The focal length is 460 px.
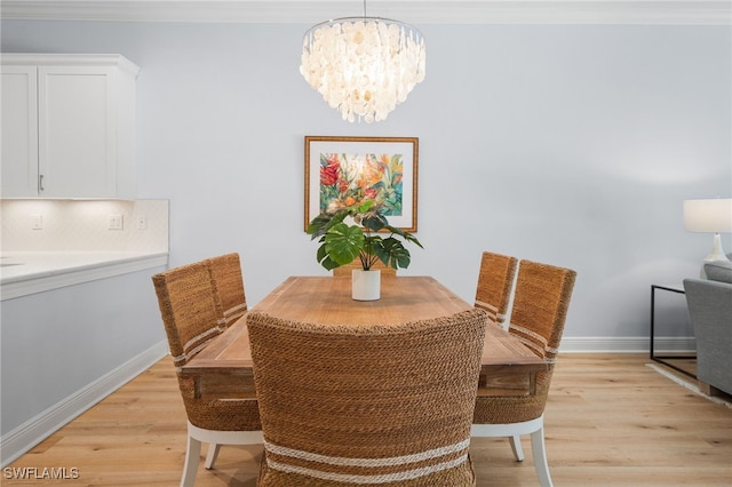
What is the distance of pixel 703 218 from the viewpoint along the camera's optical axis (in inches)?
130

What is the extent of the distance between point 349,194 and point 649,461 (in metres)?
2.54

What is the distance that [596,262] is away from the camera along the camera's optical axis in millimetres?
3787

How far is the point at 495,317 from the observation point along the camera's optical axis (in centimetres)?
218

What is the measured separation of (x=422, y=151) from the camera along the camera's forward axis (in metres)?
3.72

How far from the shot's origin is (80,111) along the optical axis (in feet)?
10.9

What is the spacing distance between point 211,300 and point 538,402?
4.22 feet

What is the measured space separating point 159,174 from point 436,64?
238 cm

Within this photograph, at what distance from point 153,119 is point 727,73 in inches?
183

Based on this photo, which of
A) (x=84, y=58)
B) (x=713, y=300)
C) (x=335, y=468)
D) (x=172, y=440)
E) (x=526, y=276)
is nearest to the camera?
(x=335, y=468)

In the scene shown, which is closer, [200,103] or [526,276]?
[526,276]

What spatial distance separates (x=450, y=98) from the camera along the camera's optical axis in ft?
12.2

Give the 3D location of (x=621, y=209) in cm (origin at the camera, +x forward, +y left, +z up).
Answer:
(378, -210, 28)

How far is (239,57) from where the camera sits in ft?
12.1

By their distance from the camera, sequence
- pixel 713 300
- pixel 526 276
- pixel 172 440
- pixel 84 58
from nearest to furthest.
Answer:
pixel 526 276
pixel 172 440
pixel 713 300
pixel 84 58

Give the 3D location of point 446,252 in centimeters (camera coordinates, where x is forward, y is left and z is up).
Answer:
(376, -66, -7)

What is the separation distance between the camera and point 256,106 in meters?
3.69

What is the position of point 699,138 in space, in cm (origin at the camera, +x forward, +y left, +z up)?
(376, -272, 86)

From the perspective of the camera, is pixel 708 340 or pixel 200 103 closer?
pixel 708 340

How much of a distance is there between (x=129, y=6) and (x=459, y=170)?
2900 millimetres

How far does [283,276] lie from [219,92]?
156cm

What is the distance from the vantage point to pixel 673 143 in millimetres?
3762

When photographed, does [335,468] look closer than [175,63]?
Yes
